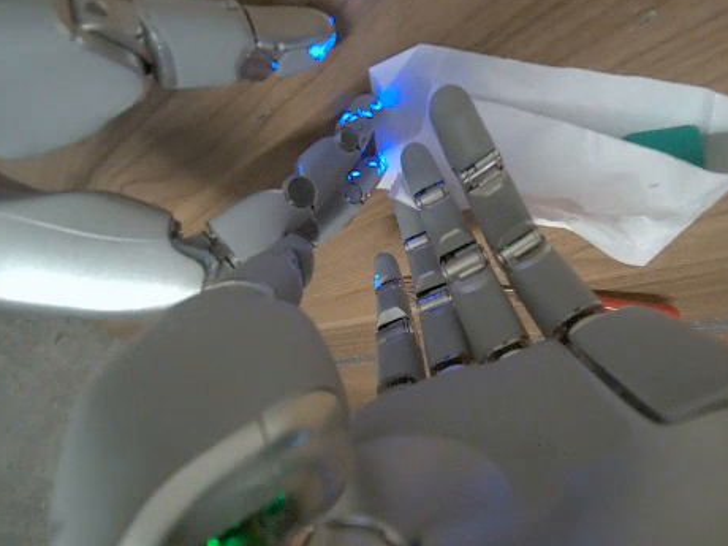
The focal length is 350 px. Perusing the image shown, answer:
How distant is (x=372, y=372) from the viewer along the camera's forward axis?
501 mm

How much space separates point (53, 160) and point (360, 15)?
0.278 meters

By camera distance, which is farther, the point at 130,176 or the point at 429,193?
the point at 130,176

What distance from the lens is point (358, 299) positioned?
340mm

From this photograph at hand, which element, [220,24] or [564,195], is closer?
[220,24]

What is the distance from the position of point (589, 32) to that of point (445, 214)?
0.085 meters

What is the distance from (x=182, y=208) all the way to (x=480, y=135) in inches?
10.42

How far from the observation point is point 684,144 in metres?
0.135

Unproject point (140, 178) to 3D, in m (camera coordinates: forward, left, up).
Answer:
(0.286, 0.164, 0.064)

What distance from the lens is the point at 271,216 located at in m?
0.150

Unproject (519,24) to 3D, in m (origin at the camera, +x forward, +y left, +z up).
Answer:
(0.131, -0.060, 0.087)

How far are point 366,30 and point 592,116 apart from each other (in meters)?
0.102

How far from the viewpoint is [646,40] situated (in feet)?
0.396

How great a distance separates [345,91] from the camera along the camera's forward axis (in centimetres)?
17.5

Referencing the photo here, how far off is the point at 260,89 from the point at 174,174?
116mm

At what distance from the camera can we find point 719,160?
13.4 cm

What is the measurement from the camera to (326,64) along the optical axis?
0.168m

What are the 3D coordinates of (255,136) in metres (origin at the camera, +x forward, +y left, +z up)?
(0.216, 0.062, 0.072)

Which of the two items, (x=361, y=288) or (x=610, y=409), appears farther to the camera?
(x=361, y=288)

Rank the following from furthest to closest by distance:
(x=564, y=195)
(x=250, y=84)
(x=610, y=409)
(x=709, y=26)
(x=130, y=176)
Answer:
1. (x=130, y=176)
2. (x=250, y=84)
3. (x=564, y=195)
4. (x=709, y=26)
5. (x=610, y=409)

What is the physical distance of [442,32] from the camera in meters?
0.142

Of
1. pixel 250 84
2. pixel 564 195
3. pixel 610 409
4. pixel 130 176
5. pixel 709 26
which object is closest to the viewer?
pixel 610 409

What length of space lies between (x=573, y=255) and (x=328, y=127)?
0.165 m
